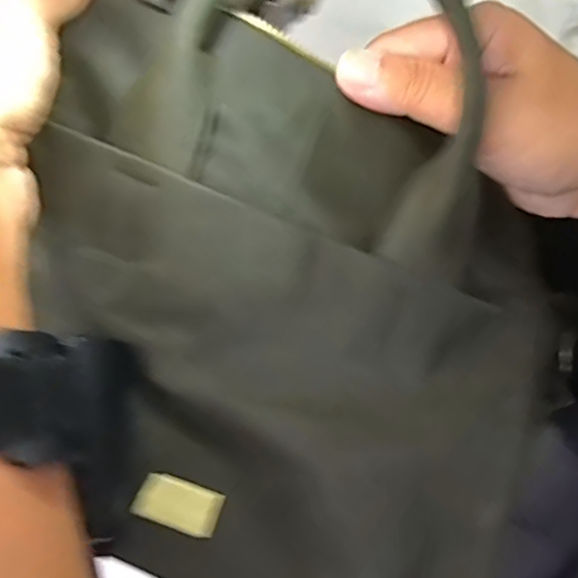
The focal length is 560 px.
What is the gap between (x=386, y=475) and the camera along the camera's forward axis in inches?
7.44

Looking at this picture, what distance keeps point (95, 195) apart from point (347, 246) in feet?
0.311

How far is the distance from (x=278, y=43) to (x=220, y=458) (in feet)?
0.531

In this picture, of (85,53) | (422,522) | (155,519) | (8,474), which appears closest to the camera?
(8,474)

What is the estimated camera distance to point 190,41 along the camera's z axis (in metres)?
0.212

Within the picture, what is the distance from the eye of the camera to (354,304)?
214 millimetres

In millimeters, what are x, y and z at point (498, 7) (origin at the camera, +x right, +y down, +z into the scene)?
(87, -115, 229)

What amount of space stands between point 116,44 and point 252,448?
0.531ft

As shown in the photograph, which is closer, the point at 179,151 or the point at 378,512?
the point at 378,512

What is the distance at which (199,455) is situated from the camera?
216 mm

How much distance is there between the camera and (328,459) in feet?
0.637

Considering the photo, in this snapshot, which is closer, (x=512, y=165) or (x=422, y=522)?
(x=422, y=522)

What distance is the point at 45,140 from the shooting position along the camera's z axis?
0.234m

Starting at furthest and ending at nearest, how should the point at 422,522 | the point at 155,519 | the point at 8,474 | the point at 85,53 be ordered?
the point at 85,53 → the point at 155,519 → the point at 422,522 → the point at 8,474

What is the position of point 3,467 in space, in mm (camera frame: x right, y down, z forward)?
(-65, 42, 142)

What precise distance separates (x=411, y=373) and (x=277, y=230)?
0.243 ft

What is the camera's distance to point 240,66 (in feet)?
0.750

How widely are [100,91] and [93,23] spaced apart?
2.7 centimetres

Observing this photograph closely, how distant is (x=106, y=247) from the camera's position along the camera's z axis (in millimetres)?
226

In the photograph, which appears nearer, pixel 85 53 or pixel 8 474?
pixel 8 474

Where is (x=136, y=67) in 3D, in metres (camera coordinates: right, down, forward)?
(-0.055, -0.083, 0.233)

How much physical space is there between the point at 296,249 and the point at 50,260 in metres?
0.093

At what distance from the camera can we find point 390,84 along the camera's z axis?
220 mm
